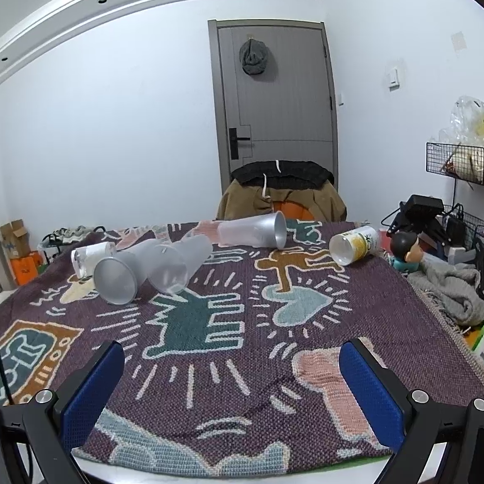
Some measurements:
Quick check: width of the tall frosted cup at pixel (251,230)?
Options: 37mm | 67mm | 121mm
67mm

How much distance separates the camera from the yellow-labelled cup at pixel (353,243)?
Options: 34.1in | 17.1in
17.1in

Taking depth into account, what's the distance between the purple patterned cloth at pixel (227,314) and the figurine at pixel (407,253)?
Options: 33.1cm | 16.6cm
33.1cm

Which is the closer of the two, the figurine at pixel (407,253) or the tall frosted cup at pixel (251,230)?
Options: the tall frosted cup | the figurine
the figurine

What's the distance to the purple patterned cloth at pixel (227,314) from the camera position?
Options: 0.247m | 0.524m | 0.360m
0.360m

